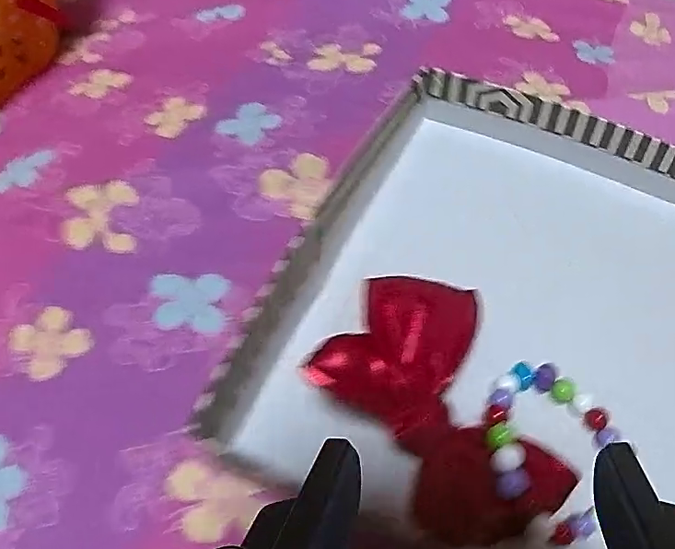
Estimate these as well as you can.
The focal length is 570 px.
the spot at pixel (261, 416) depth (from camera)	21 centimeters
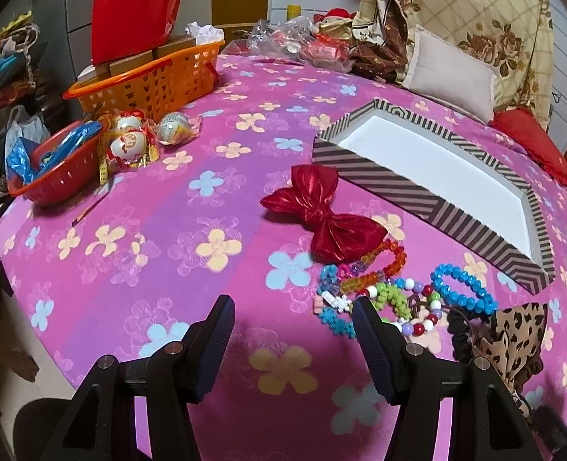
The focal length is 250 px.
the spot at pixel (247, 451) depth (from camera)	10 centimeters
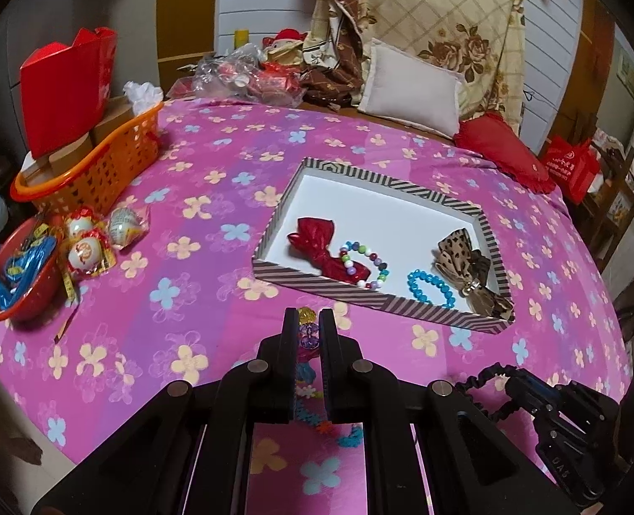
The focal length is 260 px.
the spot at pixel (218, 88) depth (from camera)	66 centimeters
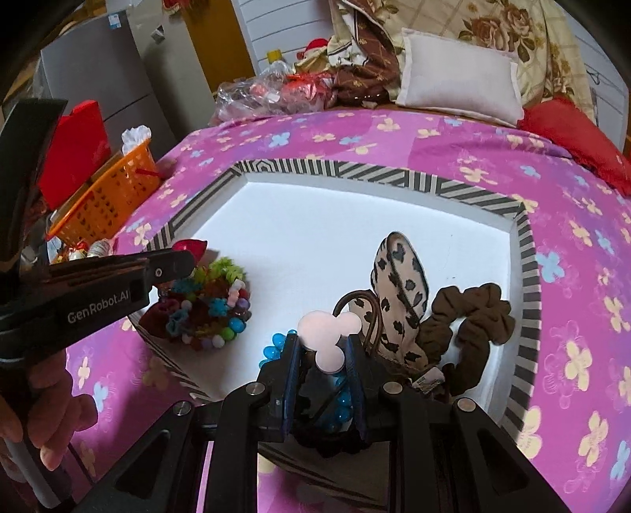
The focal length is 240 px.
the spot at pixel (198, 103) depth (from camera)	106 centimeters
